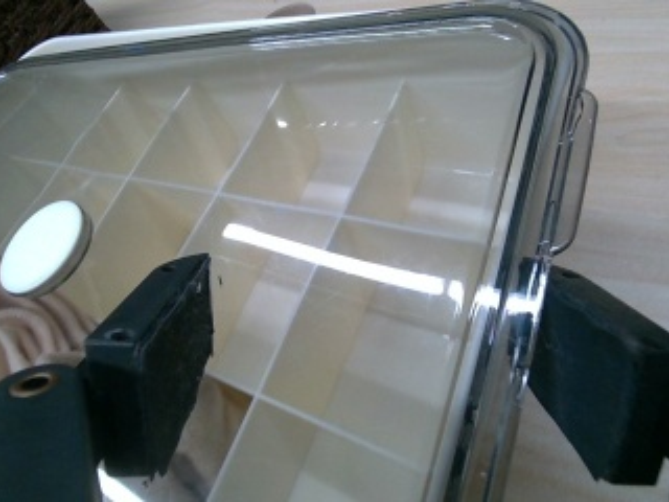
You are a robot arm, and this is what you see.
I want to know how far the side latch located at [573, 174] is from the camera. Answer in a sentence.
Answer: In camera coordinates, the side latch located at [573, 174] has a depth of 0.11 m.
Tell me the distance from the viewpoint to the spot at [477, 434]. Answer in a sentence.
Answer: From the viewpoint of this photo, the spot at [477, 434] is 0.09 m away.
The spot at [314, 354] and the spot at [598, 149]: which is further from the camera? Answer in a sentence.
Answer: Between the spot at [314, 354] and the spot at [598, 149], the object deeper in the scene is the spot at [598, 149].
Estimate how far from the lens the spot at [477, 440] is. Answer in a sentence.
Answer: Seen from the camera, the spot at [477, 440] lies at a depth of 0.09 m.
How far is the spot at [642, 185] from me, looking through this camera? Use a full sentence.
Answer: The distance between the camera and the spot at [642, 185] comes out to 0.18 m.
Camera-to-spot at [128, 212] range? Answer in a sentence.
Answer: The distance between the lens and the spot at [128, 212] is 0.21 m.
What depth would a depth sensor at the camera report for the spot at [9, 70]? Answer in a sentence.
Answer: In camera coordinates, the spot at [9, 70] has a depth of 0.26 m.
Please determine how far apart the side latch located at [573, 174] and the spot at [314, 354] are. Answer in a sentence.
Answer: The side latch located at [573, 174] and the spot at [314, 354] are 0.10 m apart.
